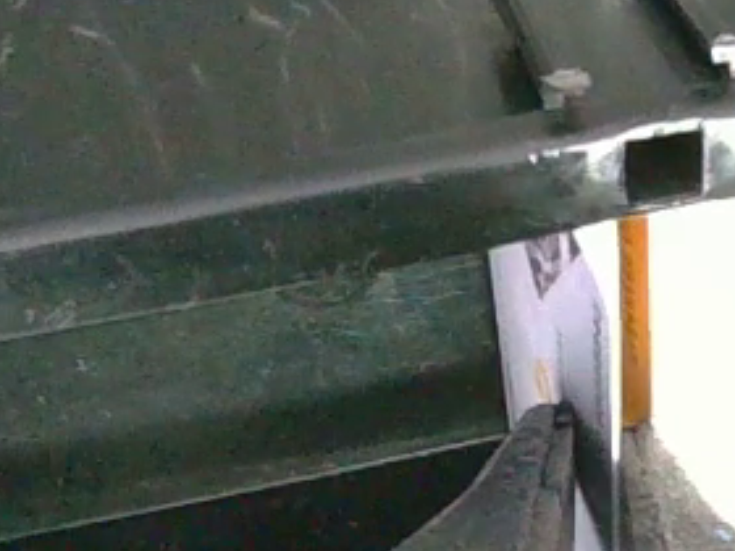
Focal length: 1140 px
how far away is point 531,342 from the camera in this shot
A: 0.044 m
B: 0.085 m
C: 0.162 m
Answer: C
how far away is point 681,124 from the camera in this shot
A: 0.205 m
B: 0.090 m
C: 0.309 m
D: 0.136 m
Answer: B
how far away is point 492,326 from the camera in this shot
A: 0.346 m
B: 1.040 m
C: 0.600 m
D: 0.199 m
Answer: D
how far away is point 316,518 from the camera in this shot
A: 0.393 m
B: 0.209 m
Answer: B
